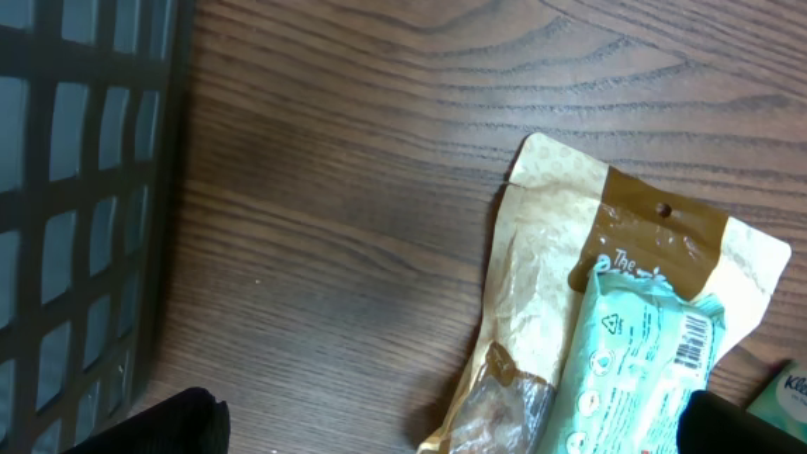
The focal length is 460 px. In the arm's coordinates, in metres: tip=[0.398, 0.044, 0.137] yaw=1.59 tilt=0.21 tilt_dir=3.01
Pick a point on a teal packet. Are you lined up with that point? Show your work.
Teal packet: pixel (647, 336)
Going straight down, the gripper lands at: (428, 249)
Offset right in the picture ≈ 0.098 m
Offset up in the picture ≈ -0.030 m
Picture right, in the arm's axes = (cos(yaw), sin(yaw)) = (cos(1.59), sin(1.59)) = (-0.019, 1.000)
Picture up, in the arm's axes = (-sin(yaw), cos(yaw)) = (-1.000, -0.019)
Move = offset right · picture right + offset up · picture up = 0.098 · (-0.019, 1.000) + (-0.030) · (-1.000, -0.019) = (0.028, 0.099) m
Target = tip + move = (0.398, 0.044) + (0.028, 0.099) = (0.426, 0.143) m
Length of the move = √(0.028² + 0.099²) = 0.103 m
Lined up (within 0.02 m)? 0.103 ≥ 0.02, so no
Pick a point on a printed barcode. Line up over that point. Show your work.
Printed barcode: pixel (693, 336)
Going straight down, the gripper lands at: (428, 249)
Offset right in the picture ≈ 0.124 m
Offset up in the picture ≈ -0.033 m
Picture right, in the arm's axes = (cos(yaw), sin(yaw)) = (cos(1.59), sin(1.59)) = (-0.019, 1.000)
Picture up, in the arm's axes = (-sin(yaw), cos(yaw)) = (-1.000, -0.019)
Move = offset right · picture right + offset up · picture up = 0.124 · (-0.019, 1.000) + (-0.033) · (-1.000, -0.019) = (0.031, 0.125) m
Target = tip + move = (0.398, 0.044) + (0.031, 0.125) = (0.429, 0.169) m
Length of the move = √(0.031² + 0.125²) = 0.129 m
Lined up before moving (within 0.02 m)? 0.129 ≥ 0.02, so no
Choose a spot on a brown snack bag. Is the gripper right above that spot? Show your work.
Brown snack bag: pixel (586, 218)
Going straight down, the gripper lands at: (428, 249)
Offset right in the picture ≈ 0.074 m
Offset up in the picture ≈ 0.020 m
Picture right, in the arm's axes = (cos(yaw), sin(yaw)) = (cos(1.59), sin(1.59)) = (-0.019, 1.000)
Picture up, in the arm's axes = (-sin(yaw), cos(yaw)) = (-1.000, -0.019)
Move = offset right · picture right + offset up · picture up = 0.074 · (-0.019, 1.000) + 0.020 · (-1.000, -0.019) = (-0.021, 0.074) m
Target = tip + move = (0.398, 0.044) + (-0.021, 0.074) = (0.377, 0.118) m
Length of the move = √((-0.021)² + 0.074²) = 0.077 m
Lined up (within 0.02 m)? 0.077 ≥ 0.02, so no
